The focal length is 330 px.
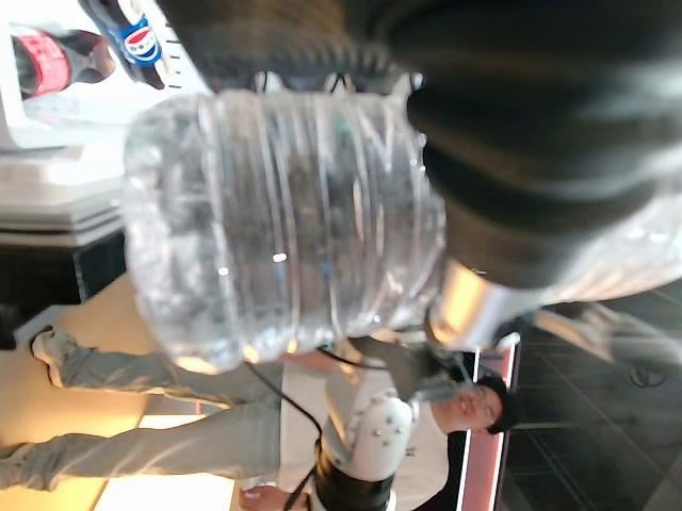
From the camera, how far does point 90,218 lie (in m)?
0.136

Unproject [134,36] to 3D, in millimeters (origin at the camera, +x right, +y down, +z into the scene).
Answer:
(-272, -303, 424)

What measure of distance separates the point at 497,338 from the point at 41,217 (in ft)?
0.579

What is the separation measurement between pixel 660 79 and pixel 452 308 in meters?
0.073

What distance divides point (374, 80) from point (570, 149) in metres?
0.048

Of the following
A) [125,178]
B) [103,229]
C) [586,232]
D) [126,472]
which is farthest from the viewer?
[126,472]

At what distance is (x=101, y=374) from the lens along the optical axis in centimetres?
113.0

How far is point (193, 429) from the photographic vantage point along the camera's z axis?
0.964 m

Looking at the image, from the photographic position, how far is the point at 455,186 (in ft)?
0.233

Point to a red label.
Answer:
(48, 59)

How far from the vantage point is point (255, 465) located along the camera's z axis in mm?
934

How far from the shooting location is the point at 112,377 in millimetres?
1128

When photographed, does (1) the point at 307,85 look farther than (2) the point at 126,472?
No

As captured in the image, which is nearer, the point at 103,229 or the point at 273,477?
the point at 103,229

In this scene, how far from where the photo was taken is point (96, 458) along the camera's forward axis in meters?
0.934

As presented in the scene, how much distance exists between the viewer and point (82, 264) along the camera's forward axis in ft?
0.406

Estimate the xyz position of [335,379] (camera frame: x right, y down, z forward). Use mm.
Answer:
(-11, 91, 289)

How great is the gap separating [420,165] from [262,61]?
48mm
